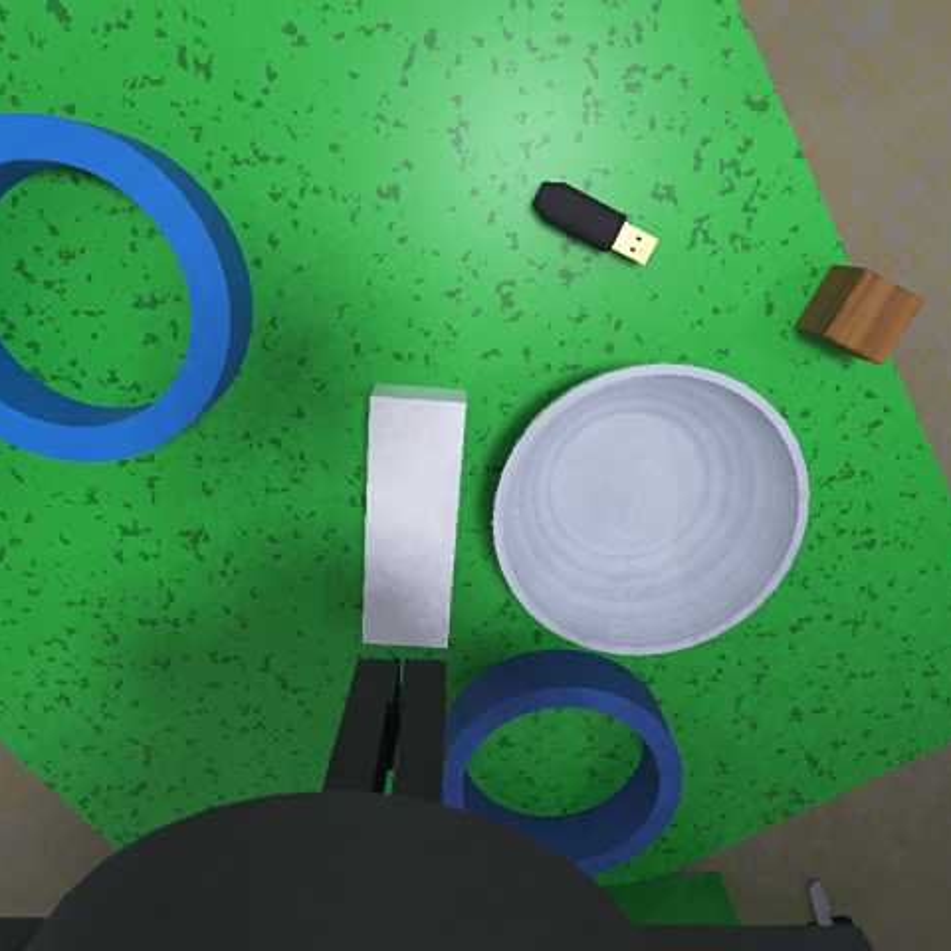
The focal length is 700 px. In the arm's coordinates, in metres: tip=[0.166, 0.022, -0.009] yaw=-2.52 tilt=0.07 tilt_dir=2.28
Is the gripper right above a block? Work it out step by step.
Block: pixel (411, 514)
Spot straight below the gripper: (422, 522)
Gap right in the picture ~ -0.004 m
Gap up in the picture ~ 0.003 m
Picture right, in the arm's axes = (cos(yaw), sin(yaw)) = (cos(-2.52), sin(-2.52)) = (-0.813, -0.582)
Picture up, in the arm's axes = (-sin(yaw), cos(yaw)) = (0.582, -0.813)
Move = gap right * picture right + gap up * picture up = -0.004 * (-0.813, -0.582) + 0.003 * (0.582, -0.813) = (0.005, 0.000) m
Goal = tip + move = (0.166, 0.022) + (0.005, 0.000) = (0.171, 0.022) m
Distance to move = sqrt(0.005**2 + 0.000**2) = 0.005 m
Lined up (within 0.02 m)? 0.005 < 0.02, so yes
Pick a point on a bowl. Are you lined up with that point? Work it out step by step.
Bowl: pixel (650, 508)
Spot straight below the gripper: (422, 522)
Gap right in the picture ~ 0.080 m
Gap up in the picture ~ 0.000 m
Picture right, in the arm's axes = (cos(yaw), sin(yaw)) = (cos(-2.52), sin(-2.52)) = (-0.813, -0.582)
Picture up, in the arm's axes = (-sin(yaw), cos(yaw)) = (0.582, -0.813)
Move = gap right * picture right + gap up * picture up = 0.080 * (-0.813, -0.582) + 0.000 * (0.582, -0.813) = (-0.065, -0.047) m
Goal = tip + move = (0.166, 0.022) + (-0.065, -0.047) = (0.101, -0.025) m
Distance to move = sqrt((-0.065)**2 + (-0.047)**2) = 0.080 m
Lined up (within 0.02 m)? 0.080 >= 0.02, so no
